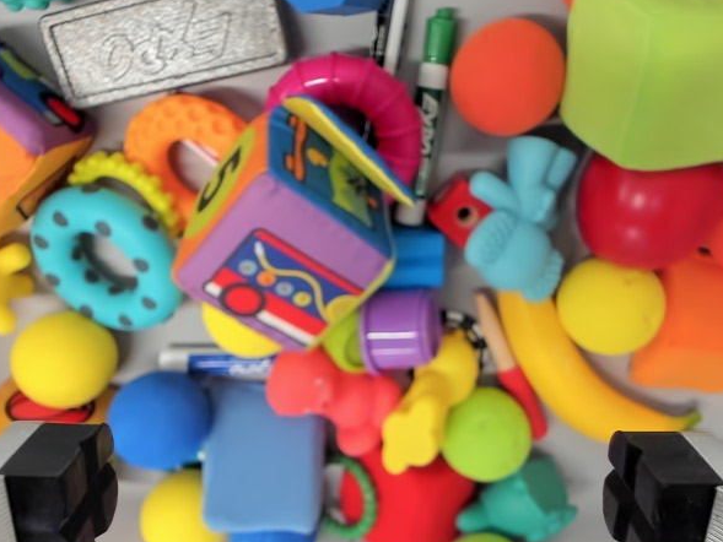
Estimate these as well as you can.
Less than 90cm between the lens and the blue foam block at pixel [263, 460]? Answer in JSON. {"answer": true}
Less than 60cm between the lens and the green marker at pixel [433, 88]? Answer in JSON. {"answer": true}
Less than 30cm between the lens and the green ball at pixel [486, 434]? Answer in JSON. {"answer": false}
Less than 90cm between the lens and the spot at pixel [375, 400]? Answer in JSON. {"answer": true}
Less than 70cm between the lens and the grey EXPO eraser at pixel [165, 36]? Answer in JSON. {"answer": true}
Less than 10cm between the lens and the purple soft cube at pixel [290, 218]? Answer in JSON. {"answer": false}
